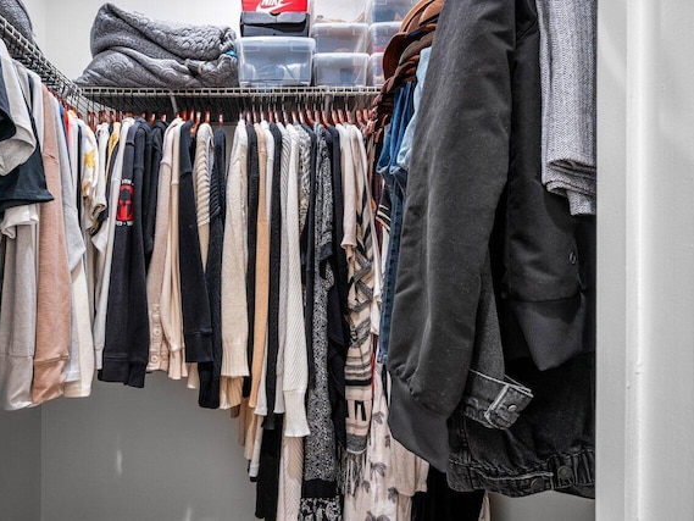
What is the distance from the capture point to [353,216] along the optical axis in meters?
1.44

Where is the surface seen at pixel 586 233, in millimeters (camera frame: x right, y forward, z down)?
(279, 596, -31)

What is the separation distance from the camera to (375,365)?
4.73 feet

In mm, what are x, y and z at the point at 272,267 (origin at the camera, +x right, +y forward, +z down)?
(-218, 1459, 21)

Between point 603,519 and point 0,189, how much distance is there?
1.13m

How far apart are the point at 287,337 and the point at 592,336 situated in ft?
3.16

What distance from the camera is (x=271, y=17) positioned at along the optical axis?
5.49ft

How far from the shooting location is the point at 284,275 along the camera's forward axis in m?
1.45

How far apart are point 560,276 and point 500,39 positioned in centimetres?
29

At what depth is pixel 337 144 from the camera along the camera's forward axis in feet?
4.96

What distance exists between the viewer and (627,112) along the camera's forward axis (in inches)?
13.3

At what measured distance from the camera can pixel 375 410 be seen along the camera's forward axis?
1401 millimetres

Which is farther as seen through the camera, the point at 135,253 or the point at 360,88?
the point at 360,88

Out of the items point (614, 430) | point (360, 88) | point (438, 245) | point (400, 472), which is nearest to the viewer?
point (614, 430)

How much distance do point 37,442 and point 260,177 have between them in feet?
4.48

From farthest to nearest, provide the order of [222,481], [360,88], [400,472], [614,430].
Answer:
[222,481], [360,88], [400,472], [614,430]

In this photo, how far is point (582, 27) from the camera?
589 mm

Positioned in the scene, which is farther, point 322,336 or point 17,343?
point 322,336

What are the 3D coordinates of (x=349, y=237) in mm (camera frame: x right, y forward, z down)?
(6, 1418, -65)

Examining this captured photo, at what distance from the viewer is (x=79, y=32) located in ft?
6.41

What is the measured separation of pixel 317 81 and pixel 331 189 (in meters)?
0.45

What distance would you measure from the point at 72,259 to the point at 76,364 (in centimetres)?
25

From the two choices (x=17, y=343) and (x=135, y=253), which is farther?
(x=135, y=253)
